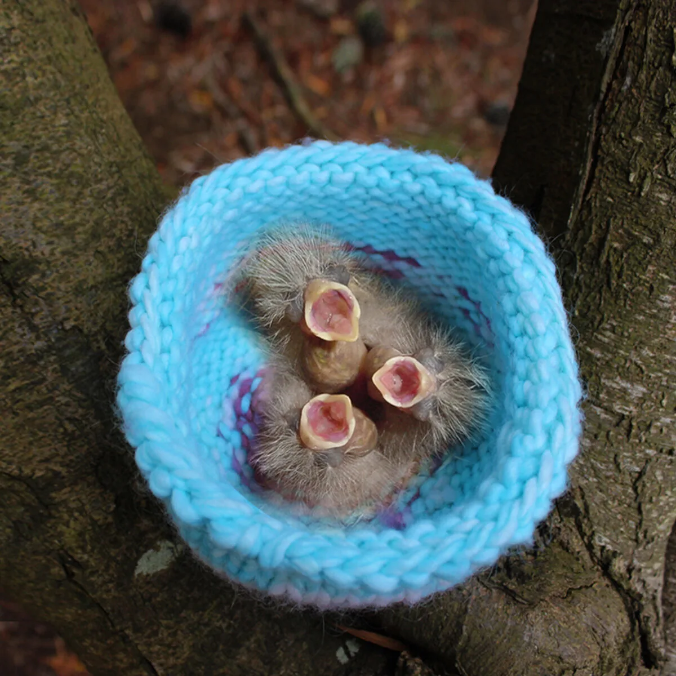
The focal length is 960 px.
- depth of the twig at pixel (287,79)
Measure in m.
- 0.654 meters
- depth of the spot at (667,254)
Measure in m.
- 0.300 meters
- depth of the spot at (622,440)
Measure in m.
- 0.309 meters
- depth of the spot at (637,158)
Measure in m.
- 0.301 meters
